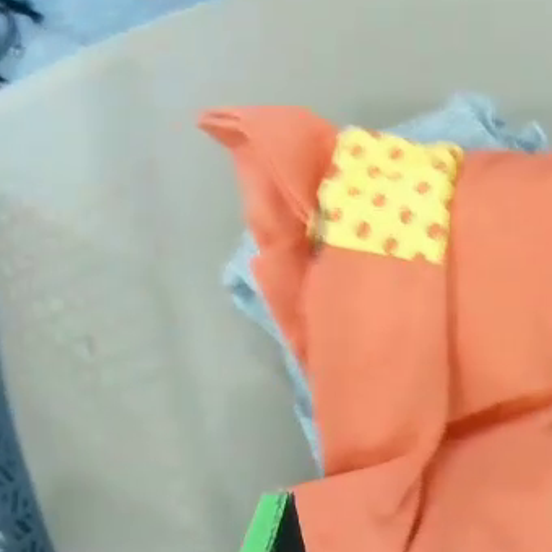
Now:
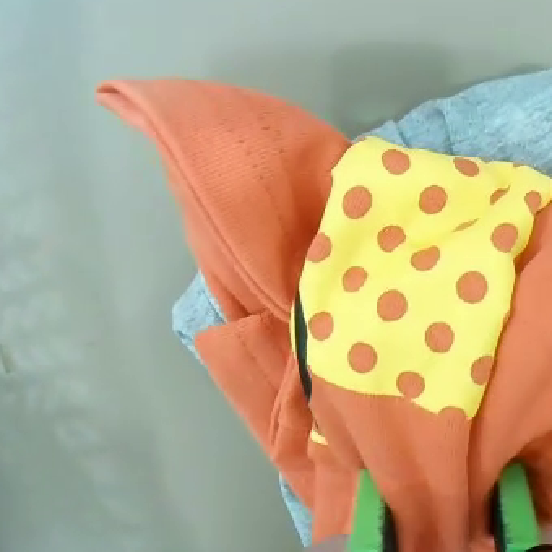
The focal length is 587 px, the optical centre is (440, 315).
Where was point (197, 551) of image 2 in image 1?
[232, 486]
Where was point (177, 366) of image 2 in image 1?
[221, 333]
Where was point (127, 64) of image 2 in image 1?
[184, 137]
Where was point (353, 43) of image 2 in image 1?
[326, 114]
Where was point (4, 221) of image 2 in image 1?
[95, 245]
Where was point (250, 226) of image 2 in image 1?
[271, 194]
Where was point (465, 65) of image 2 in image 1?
[396, 120]
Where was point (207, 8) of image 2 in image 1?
[234, 100]
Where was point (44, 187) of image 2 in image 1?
[127, 219]
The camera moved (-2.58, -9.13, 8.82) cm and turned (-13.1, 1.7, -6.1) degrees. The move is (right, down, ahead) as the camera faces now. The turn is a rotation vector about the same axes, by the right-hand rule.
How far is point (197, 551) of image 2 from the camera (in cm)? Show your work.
In image 1: (232, 486)
Lens distortion: too large to triangulate
Depth ≈ 22.7 cm
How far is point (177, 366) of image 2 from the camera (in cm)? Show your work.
In image 1: (221, 333)
Lens distortion: too large to triangulate
Depth ≈ 20.6 cm
